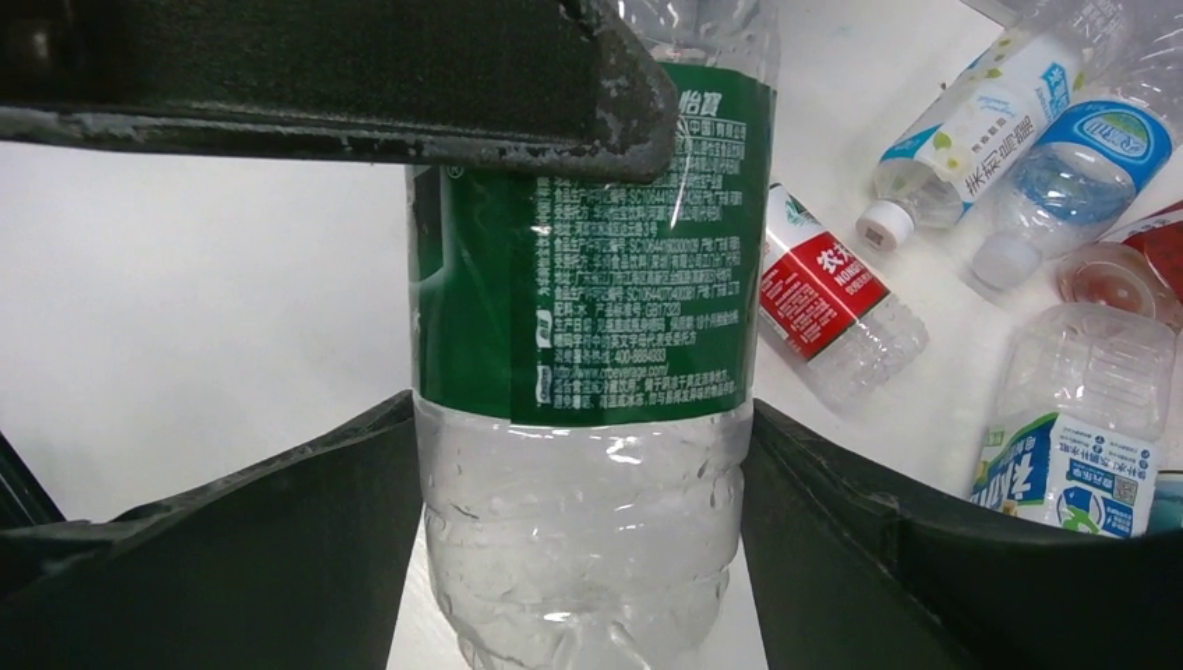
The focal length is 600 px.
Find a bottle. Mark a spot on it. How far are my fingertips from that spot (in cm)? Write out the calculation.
Where the fingertips would meet: pixel (576, 406), depth: about 14.9 cm
Bottle: pixel (585, 282), depth: about 8.9 cm
Forward = object depth - fingertip depth = 8.9 - 14.9 = -6.0 cm
Right of the fingertips: about 0.2 cm
Down from the fingertips: about -2.6 cm
Straight-line distance = sqrt(forward^2 + right^2 + down^2) = sqrt((-6.0)^2 + 0.2^2 + (-2.6)^2) = 6.5 cm
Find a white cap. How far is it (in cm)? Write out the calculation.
Position in the image: (885, 224)
Edge pixels: (868, 209), (902, 243)
Size in the image = sqrt((902 - 868)^2 + (243 - 209)^2) = 48 px
True size: about 2.9 cm
Depth = focal length * true size / size in the image = 600 * 2.9 / 48 = 36.2 cm
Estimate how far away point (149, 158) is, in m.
0.463
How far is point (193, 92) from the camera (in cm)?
7.0
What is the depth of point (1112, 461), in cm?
29.6
